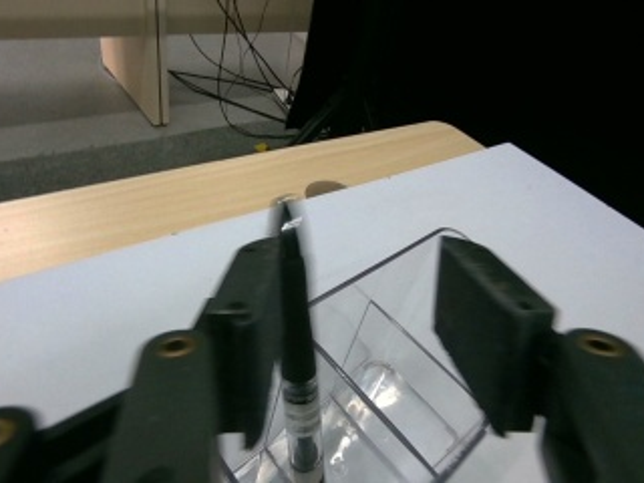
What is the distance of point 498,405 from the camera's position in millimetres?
77

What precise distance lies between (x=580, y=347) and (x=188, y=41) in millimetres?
2419

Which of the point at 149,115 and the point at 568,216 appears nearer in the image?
the point at 568,216

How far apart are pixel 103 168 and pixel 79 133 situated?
23.6 centimetres

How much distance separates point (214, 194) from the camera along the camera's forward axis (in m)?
0.370

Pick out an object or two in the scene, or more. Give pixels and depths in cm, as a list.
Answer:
- black pen (296, 333): 10.3 cm

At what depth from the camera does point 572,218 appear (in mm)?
410

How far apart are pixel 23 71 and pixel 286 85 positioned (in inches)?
44.06

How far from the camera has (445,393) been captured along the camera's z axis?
244 mm

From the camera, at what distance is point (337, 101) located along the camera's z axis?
4.301 ft

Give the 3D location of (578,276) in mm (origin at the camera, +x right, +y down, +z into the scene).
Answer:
(205, 28, 347)

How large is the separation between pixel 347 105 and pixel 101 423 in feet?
4.377

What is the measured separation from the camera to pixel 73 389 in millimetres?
205

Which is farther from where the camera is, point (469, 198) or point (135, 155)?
point (135, 155)

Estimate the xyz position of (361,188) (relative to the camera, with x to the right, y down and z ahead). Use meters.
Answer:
(0.034, -0.047, 0.382)

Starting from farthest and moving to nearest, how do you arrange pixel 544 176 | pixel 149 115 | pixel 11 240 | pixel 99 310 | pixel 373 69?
pixel 149 115 > pixel 373 69 > pixel 544 176 > pixel 11 240 > pixel 99 310

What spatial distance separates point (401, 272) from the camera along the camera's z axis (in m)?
0.177

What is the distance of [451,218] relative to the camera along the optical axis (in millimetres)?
373
